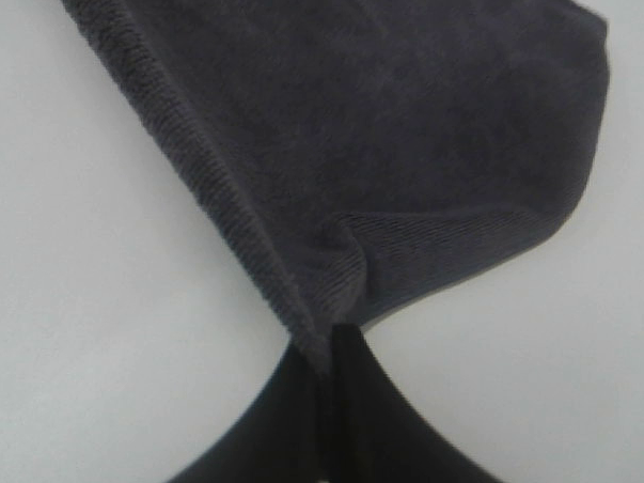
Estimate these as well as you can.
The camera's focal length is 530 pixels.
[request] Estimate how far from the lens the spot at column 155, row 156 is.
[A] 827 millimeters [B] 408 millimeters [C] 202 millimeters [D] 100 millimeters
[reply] C
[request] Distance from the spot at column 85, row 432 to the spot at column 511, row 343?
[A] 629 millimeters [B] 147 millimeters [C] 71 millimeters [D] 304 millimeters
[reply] B
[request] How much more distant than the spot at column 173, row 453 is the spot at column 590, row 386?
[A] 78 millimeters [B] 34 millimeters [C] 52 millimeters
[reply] B
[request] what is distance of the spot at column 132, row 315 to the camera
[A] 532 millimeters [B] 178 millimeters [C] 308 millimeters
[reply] B
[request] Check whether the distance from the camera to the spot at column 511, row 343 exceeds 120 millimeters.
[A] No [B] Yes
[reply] B
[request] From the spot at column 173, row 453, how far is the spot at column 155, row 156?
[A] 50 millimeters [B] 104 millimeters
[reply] B
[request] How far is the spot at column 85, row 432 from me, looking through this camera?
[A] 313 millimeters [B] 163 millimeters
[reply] B
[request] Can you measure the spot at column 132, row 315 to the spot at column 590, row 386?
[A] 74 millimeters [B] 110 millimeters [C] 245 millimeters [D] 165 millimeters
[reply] D
